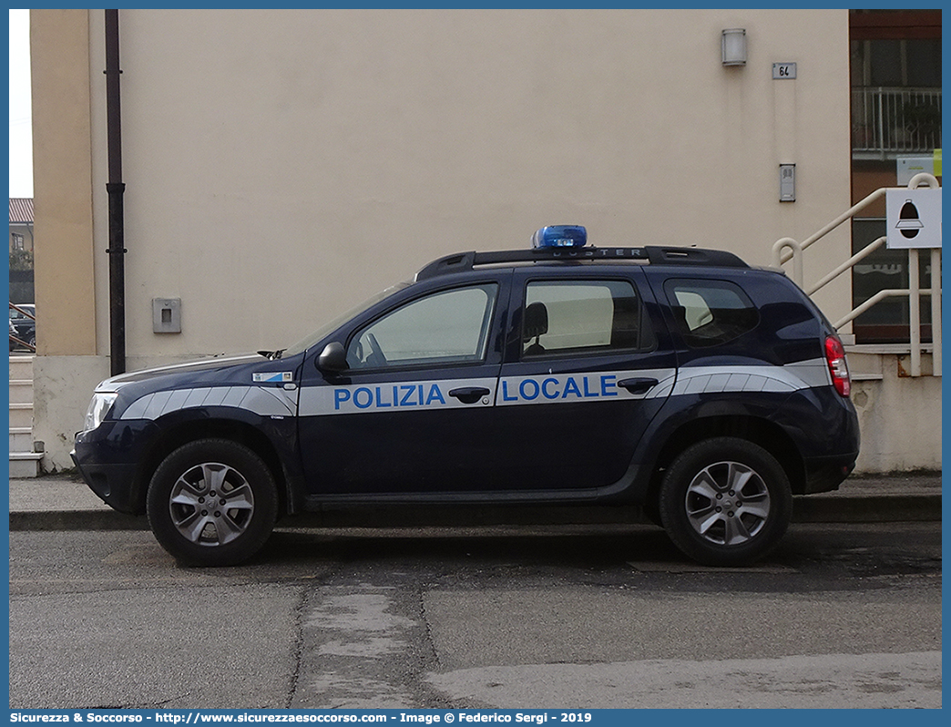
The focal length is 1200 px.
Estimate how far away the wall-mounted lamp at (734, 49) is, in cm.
1145.3
